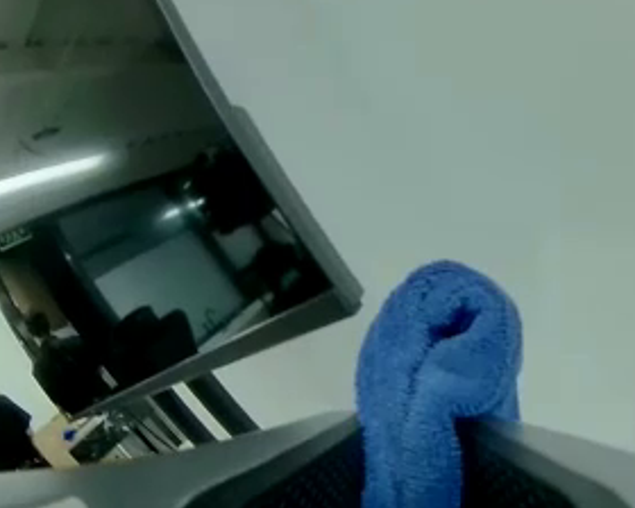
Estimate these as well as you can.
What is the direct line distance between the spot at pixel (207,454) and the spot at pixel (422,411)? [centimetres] 5.6cm
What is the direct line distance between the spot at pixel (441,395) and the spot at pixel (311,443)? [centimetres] 3.6cm
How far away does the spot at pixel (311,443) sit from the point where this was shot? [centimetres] 8.3cm
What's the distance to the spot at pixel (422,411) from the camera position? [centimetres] 8.5cm
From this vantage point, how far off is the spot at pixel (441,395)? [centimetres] 8.5cm
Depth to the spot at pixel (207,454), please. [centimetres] 7.8cm
